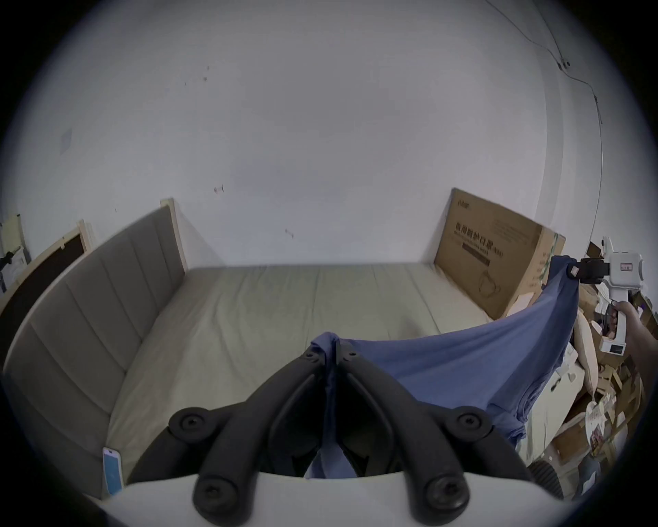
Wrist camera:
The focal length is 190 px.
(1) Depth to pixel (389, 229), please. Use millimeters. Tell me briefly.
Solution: 1030 millimetres.
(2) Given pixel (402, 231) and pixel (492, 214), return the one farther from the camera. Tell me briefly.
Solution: Pixel (402, 231), by depth.
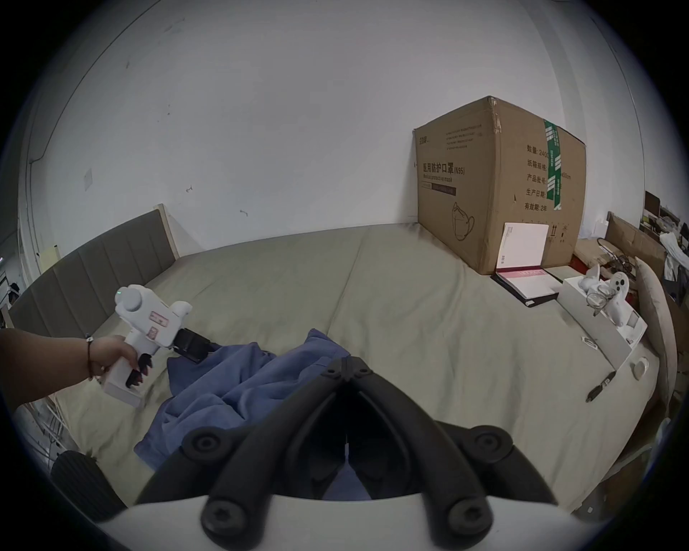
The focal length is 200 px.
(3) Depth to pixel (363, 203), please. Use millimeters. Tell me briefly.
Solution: 1004 millimetres.
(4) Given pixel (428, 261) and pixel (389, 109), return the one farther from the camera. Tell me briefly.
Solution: Pixel (389, 109), by depth.
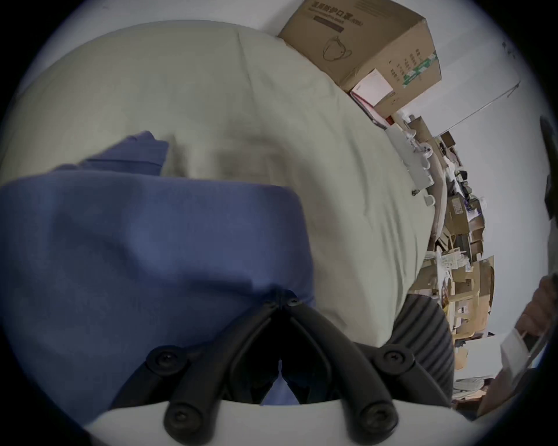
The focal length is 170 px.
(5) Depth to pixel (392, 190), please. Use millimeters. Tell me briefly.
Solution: 291 millimetres.
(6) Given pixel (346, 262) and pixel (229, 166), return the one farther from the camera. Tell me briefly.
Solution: Pixel (346, 262), by depth.
